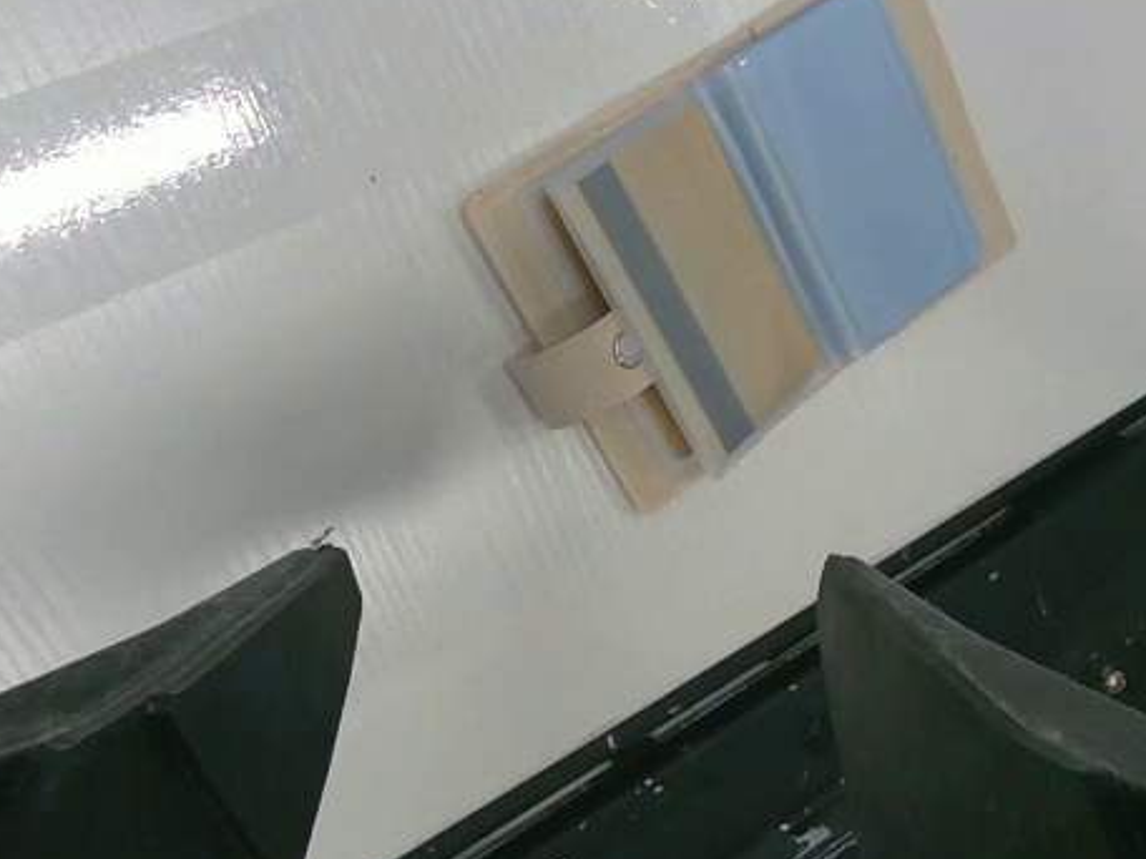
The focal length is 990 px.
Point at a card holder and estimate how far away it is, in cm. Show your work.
Position in the image: (757, 217)
Edges: (659, 81), (835, 371)
Size in the image = sqrt((835 - 659)**2 + (371 - 81)**2) = 339 px
Actual size ~ 10.0 cm
Depth = focal length * actual size / size in the image = 990 * 10.0 / 339 = 29.2 cm
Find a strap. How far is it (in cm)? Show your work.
Position in the image: (571, 380)
Edges: (529, 400), (621, 354)
Size in the image = sqrt((621 - 529)**2 + (400 - 354)**2) = 103 px
Actual size ~ 2.8 cm
Depth = focal length * actual size / size in the image = 990 * 2.8 / 103 = 26.9 cm
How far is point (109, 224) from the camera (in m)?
0.228
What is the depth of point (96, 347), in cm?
23.1
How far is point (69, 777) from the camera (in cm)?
7.3
